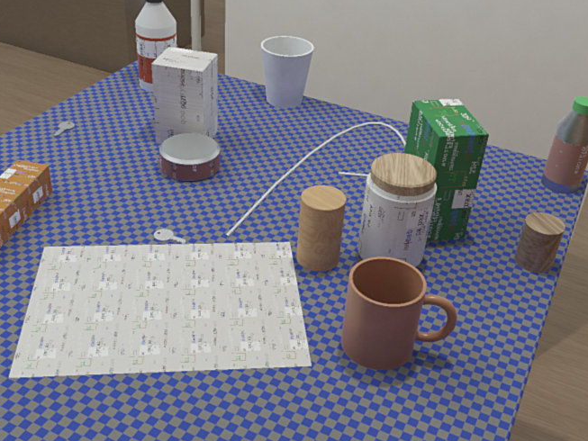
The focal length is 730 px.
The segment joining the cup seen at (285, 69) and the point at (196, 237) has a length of 15.1 in.
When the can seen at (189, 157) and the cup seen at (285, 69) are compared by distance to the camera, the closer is the can.
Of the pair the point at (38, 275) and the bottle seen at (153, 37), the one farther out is the bottle seen at (153, 37).
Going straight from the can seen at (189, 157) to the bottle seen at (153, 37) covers 11.5 in.
